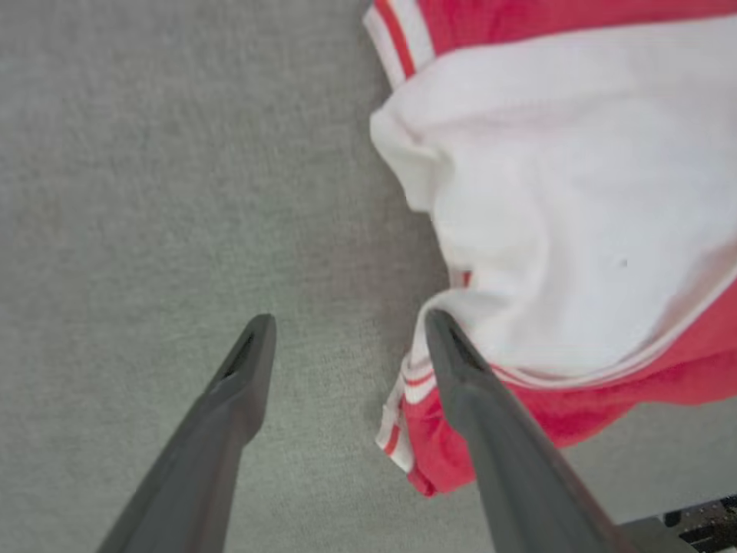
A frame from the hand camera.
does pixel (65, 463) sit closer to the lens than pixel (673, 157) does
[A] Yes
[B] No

[B] No

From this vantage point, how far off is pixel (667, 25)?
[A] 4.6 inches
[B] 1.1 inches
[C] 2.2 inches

[A] 4.6 inches

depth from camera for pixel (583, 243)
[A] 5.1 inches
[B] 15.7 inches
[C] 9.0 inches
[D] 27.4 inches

[A] 5.1 inches

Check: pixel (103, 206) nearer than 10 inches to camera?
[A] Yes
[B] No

[A] Yes

